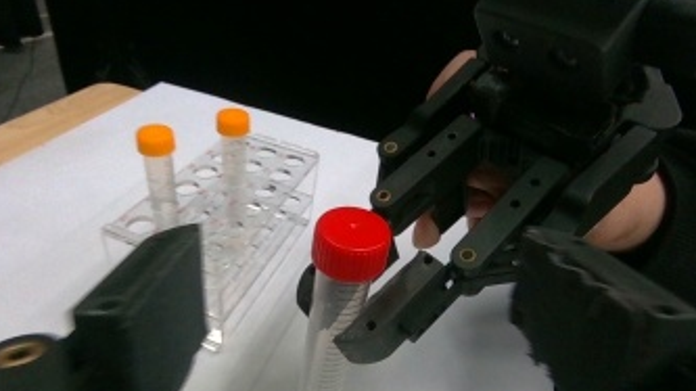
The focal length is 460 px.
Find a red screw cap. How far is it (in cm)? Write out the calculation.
Pixel: (352, 233)
Opposite edges: (313, 238), (388, 251)
Apparent size = sqrt((388 - 313)^2 + (251 - 238)^2) = 76 px
True size: about 2.0 cm
Distance = focal length * true size / apparent size = 460 * 2.0 / 76 = 12.1 cm
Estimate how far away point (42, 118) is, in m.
0.534
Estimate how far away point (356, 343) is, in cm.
13.6
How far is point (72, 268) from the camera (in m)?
0.334
